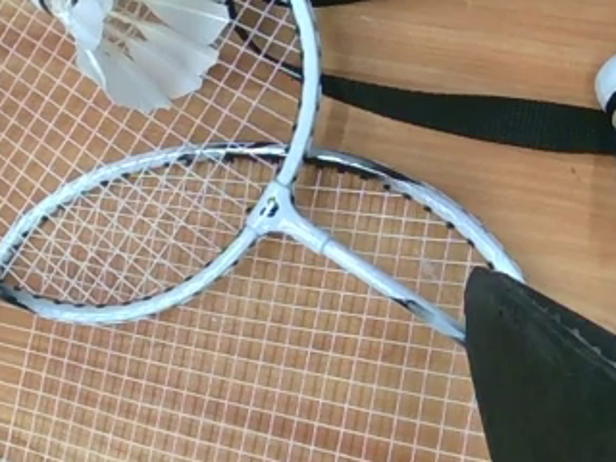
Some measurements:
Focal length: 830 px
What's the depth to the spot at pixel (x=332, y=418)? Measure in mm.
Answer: around 328mm
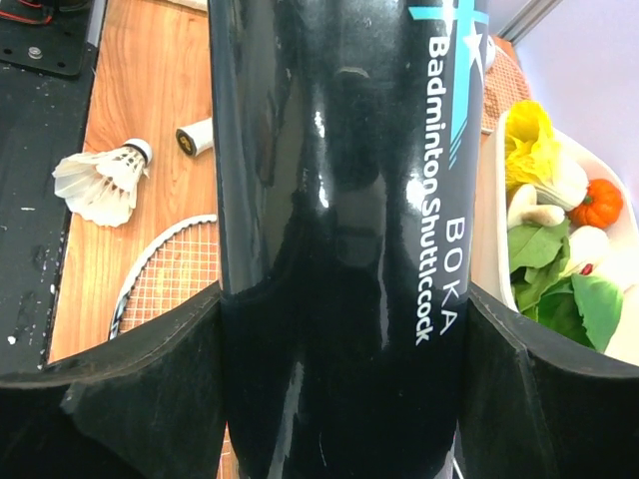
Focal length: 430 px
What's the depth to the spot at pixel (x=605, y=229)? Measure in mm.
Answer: around 637mm
